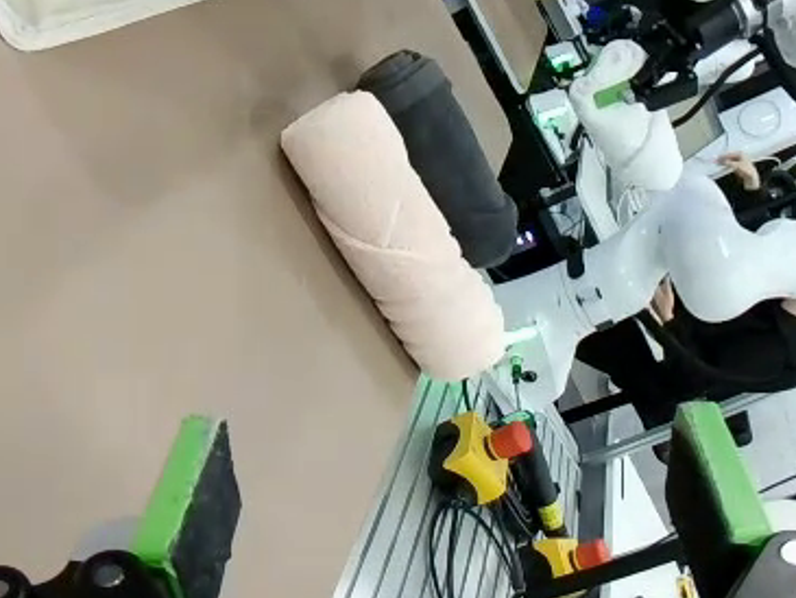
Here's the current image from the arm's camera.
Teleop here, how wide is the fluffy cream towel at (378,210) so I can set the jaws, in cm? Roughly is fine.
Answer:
~7 centimetres
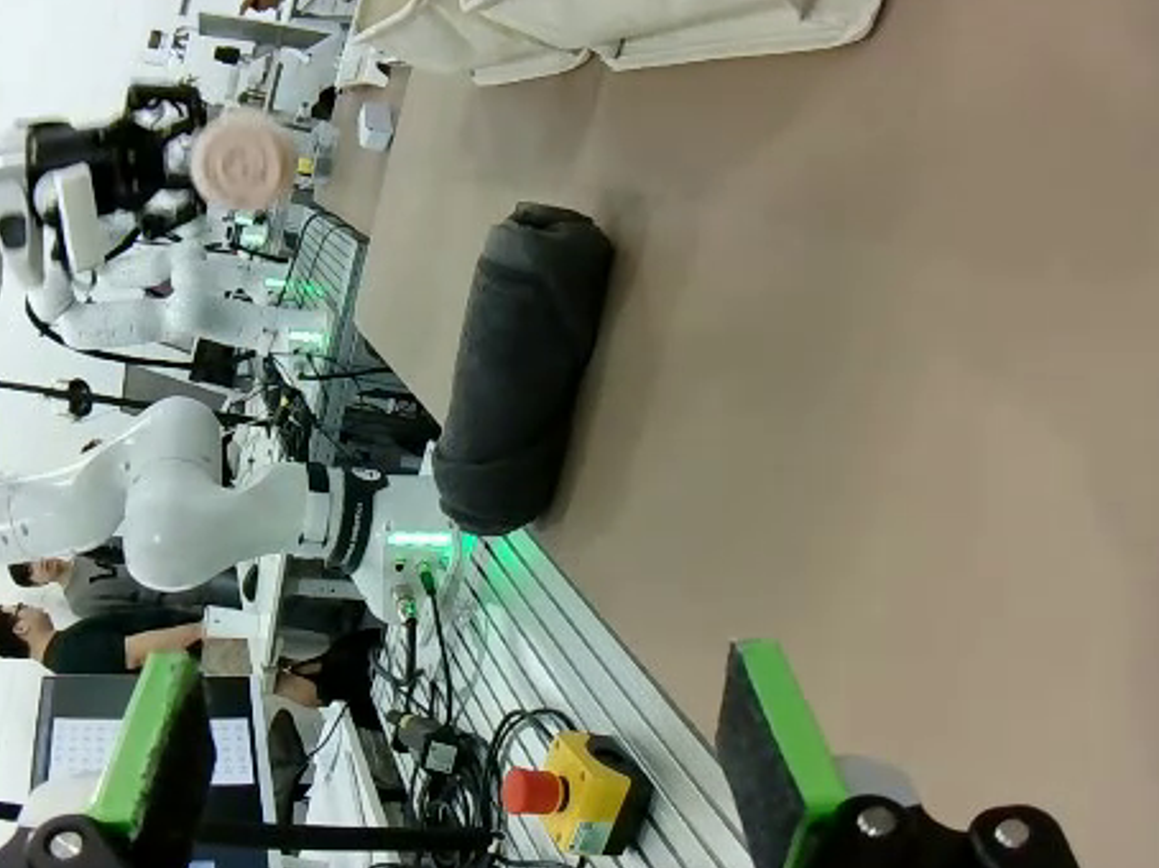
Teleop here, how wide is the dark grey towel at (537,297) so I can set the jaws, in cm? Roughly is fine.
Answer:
~8 centimetres
